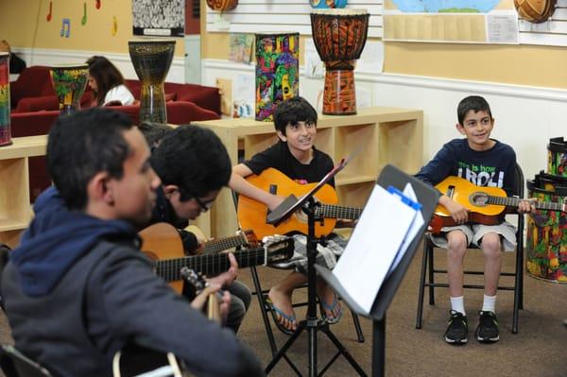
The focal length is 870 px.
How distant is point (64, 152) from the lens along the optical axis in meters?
1.65

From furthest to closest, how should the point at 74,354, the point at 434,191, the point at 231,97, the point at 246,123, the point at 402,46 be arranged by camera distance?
the point at 231,97 → the point at 402,46 → the point at 246,123 → the point at 434,191 → the point at 74,354

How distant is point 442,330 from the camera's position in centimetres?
376

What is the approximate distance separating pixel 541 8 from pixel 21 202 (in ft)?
9.39

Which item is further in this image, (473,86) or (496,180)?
(473,86)

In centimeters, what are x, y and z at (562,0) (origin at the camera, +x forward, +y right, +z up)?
(470, 151, 102)

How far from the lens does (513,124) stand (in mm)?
5102

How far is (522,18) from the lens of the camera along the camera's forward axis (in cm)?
489

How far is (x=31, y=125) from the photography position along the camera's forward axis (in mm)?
5227

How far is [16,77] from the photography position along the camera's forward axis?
9.90 metres

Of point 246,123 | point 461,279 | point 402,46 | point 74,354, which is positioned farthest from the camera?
point 402,46

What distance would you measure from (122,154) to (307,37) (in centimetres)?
487

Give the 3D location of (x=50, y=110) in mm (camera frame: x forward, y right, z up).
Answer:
(7594, -2032, 684)

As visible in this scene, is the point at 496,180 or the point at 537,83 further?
the point at 537,83

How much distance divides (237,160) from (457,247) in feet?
4.50

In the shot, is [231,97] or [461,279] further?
[231,97]

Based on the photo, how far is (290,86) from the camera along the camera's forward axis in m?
4.88

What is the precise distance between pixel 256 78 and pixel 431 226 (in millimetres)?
1567

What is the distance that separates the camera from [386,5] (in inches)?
226

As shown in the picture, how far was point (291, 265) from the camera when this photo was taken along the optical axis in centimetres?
344

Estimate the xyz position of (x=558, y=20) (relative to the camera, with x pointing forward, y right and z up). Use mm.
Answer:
(4738, 1499, 915)

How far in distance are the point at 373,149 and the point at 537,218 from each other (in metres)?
1.14

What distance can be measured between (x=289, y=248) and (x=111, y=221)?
4.09 ft
